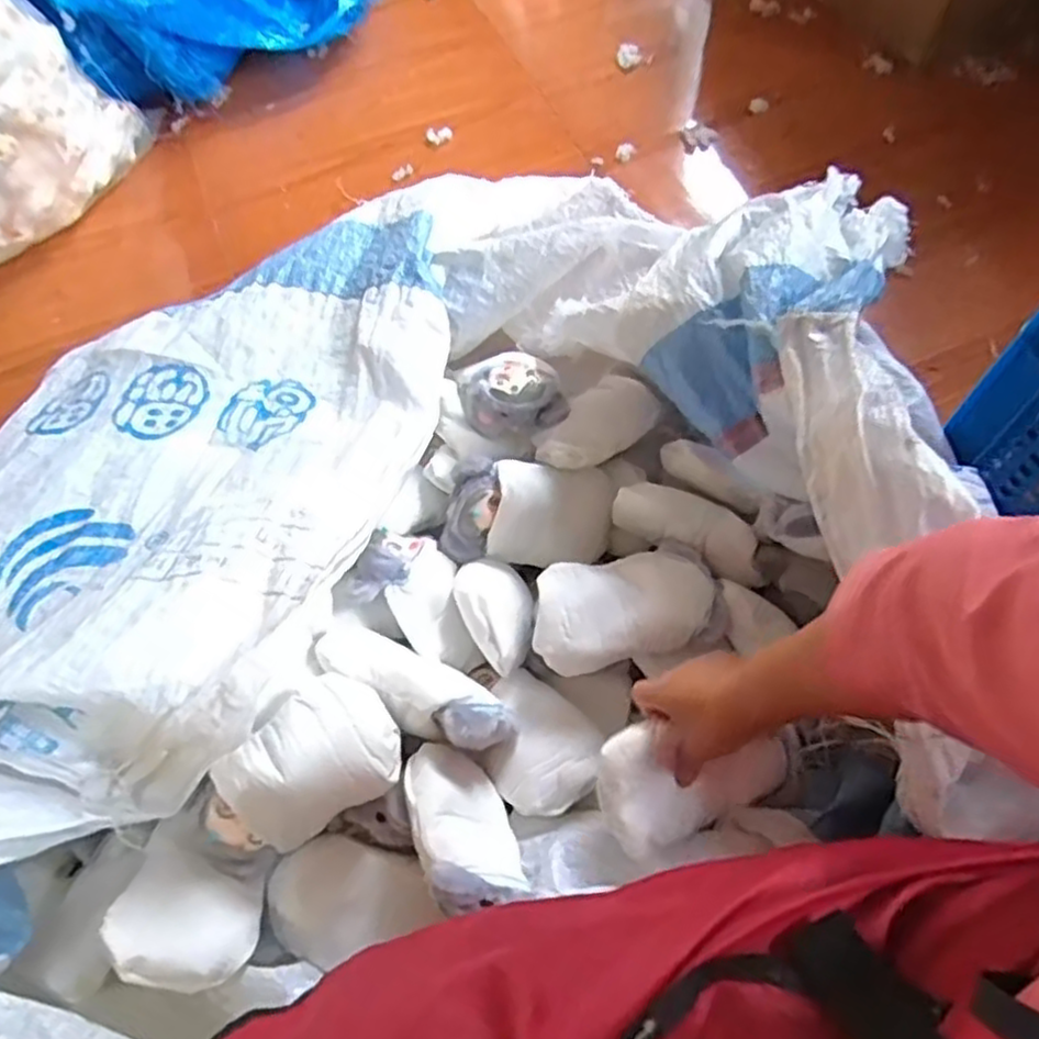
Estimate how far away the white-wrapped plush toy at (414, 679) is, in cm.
71.7
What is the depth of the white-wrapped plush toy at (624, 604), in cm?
76.2
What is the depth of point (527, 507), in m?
0.79
